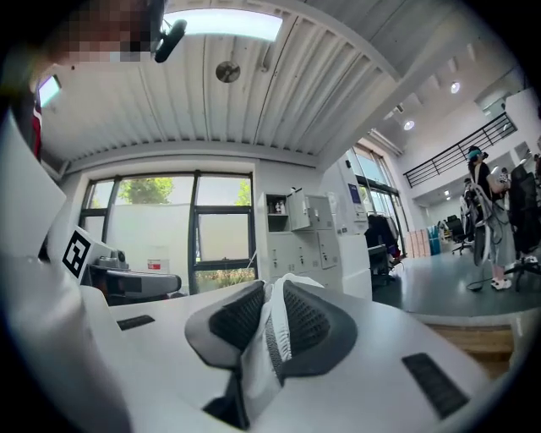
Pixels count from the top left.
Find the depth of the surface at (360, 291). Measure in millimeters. Depth: 1447 millimeters.
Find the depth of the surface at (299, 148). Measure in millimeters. Depth: 2304 millimeters.
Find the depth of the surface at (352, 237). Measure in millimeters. Depth: 1674 millimeters.
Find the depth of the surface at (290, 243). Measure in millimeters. Depth: 1379 millimeters.
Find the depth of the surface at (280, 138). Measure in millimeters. Depth: 2022 millimeters.
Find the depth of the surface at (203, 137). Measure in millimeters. Depth: 1762 millimeters.
